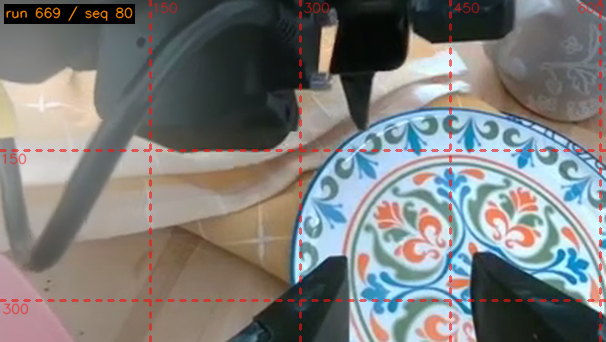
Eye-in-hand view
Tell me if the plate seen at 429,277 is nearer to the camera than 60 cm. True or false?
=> True.
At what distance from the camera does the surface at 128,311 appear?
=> 24.2 cm.
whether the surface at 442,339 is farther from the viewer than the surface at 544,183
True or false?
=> False.
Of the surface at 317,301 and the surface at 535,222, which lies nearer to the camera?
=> The surface at 317,301.
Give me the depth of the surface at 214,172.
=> 24.9 cm.
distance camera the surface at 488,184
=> 28.1 cm.
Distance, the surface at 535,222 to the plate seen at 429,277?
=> 7.6 cm.
